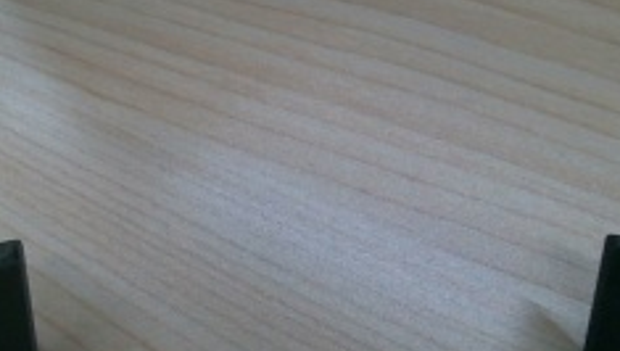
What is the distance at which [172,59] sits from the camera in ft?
0.417

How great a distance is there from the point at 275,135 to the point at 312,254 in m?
0.027

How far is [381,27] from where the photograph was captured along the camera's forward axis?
0.136 metres

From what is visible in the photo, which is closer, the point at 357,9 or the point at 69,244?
the point at 69,244

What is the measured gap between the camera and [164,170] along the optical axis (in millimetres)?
113

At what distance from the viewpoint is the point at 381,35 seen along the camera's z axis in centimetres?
13.5

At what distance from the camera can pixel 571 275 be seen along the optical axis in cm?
10.8

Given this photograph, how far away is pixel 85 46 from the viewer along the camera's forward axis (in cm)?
12.7

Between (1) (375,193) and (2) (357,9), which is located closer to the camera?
(1) (375,193)

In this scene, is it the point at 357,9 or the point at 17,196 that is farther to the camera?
the point at 357,9

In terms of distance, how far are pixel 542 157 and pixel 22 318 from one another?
0.330 ft

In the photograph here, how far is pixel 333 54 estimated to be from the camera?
0.131 meters

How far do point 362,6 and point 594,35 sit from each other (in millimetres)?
53

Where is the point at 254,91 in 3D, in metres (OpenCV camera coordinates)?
(-0.012, -0.018, 0.124)

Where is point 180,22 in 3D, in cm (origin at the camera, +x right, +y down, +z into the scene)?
(-3.0, -3.5, 13.3)

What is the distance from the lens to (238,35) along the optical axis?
13.2 centimetres

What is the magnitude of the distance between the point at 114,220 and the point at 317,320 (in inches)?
1.67

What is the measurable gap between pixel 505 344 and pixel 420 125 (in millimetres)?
47

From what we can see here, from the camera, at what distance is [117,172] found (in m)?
0.111

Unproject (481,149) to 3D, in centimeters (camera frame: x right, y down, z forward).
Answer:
(3.5, -0.5, 12.1)
